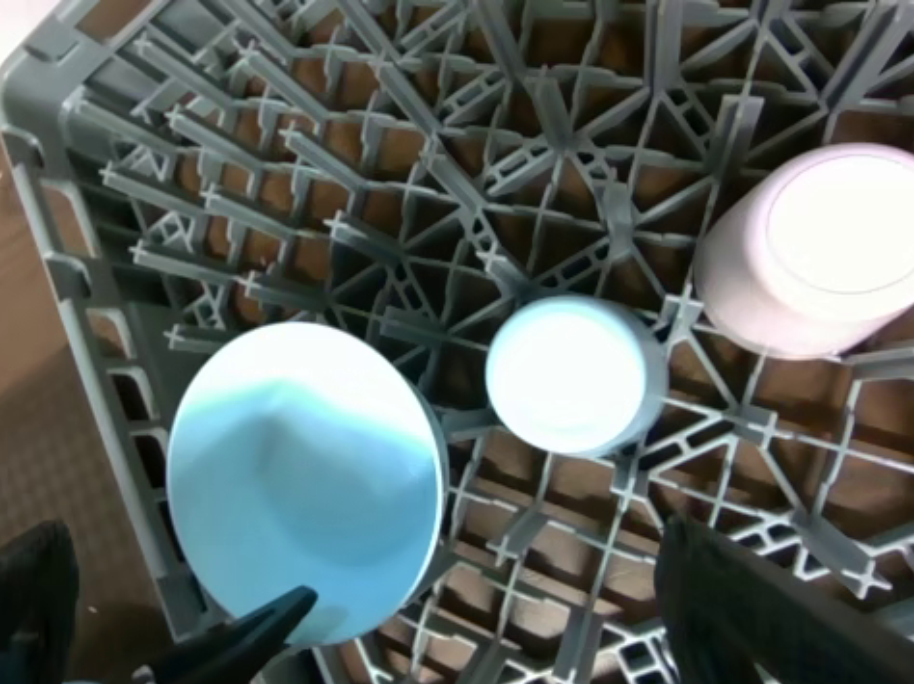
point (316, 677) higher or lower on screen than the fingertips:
lower
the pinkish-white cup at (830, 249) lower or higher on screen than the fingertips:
higher
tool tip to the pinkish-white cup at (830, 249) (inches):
7.4
